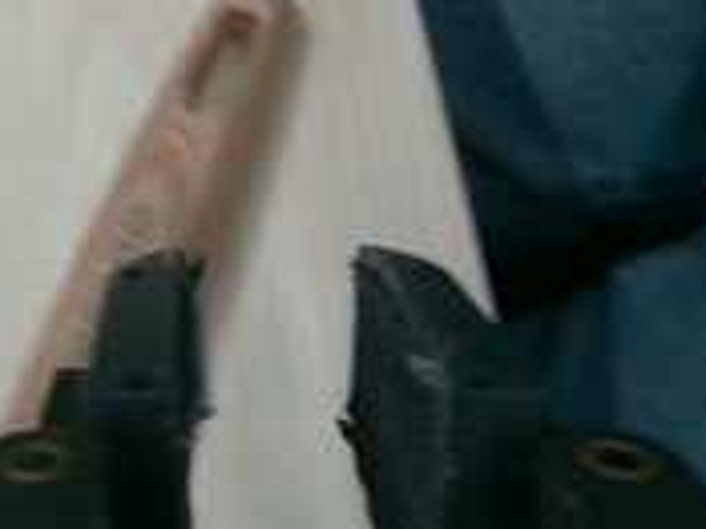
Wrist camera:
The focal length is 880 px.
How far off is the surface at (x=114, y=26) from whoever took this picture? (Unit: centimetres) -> 21.8
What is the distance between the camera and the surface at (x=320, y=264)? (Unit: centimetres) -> 19.8
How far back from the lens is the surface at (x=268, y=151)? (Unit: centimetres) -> 20.6
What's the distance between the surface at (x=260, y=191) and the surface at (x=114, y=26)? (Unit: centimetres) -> 6.1
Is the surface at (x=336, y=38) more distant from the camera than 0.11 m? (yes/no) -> Yes
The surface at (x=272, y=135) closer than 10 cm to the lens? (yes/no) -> No
